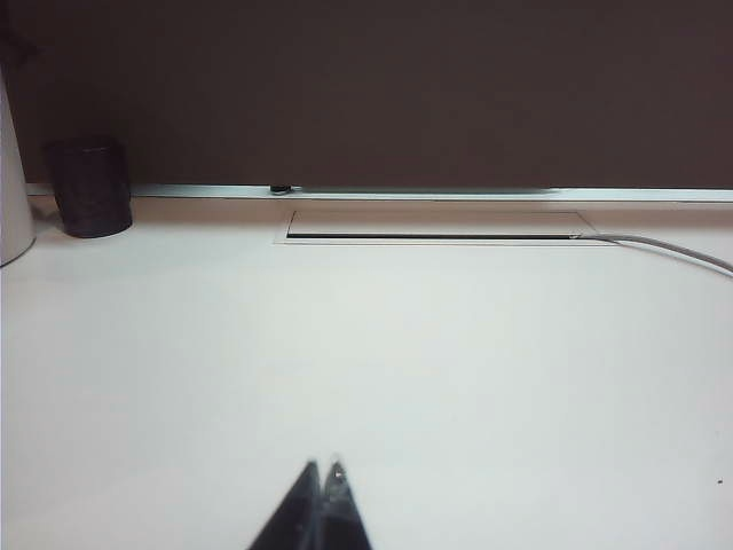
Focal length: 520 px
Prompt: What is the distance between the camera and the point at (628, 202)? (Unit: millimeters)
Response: About 743 millimeters from the camera.

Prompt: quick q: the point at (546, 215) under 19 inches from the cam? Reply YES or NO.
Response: NO

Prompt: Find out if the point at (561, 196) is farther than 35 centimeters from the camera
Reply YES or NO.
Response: YES

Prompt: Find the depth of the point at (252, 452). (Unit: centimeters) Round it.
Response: Its depth is about 32 centimeters.

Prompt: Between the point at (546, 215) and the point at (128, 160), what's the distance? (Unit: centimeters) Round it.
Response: roughly 56 centimeters

